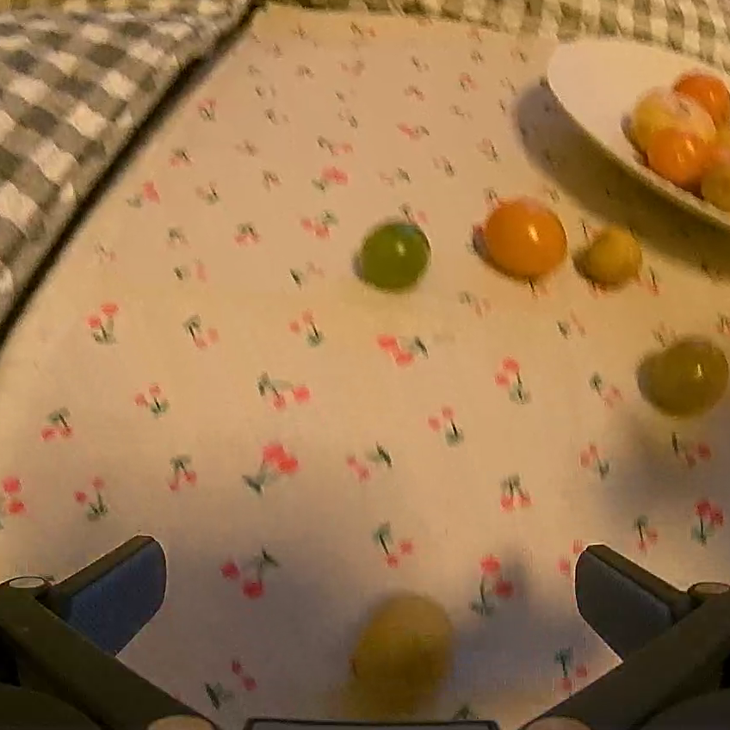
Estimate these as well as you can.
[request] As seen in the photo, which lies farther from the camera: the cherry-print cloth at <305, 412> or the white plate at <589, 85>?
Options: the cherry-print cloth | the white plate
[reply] the white plate
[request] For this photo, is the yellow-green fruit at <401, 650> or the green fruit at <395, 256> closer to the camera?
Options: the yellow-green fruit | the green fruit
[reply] the yellow-green fruit
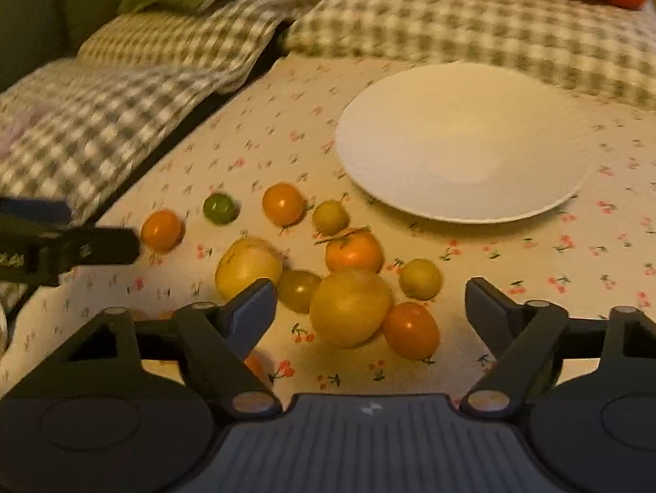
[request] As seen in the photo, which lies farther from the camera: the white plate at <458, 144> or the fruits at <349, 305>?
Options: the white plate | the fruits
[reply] the white plate
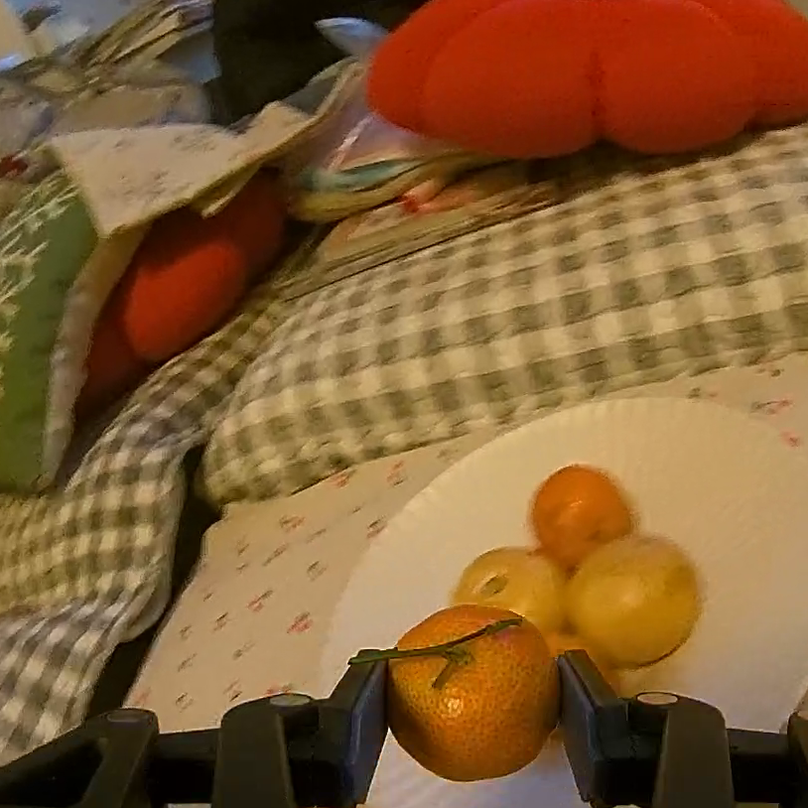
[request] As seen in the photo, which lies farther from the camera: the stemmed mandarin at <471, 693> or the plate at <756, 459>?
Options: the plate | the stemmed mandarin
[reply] the plate
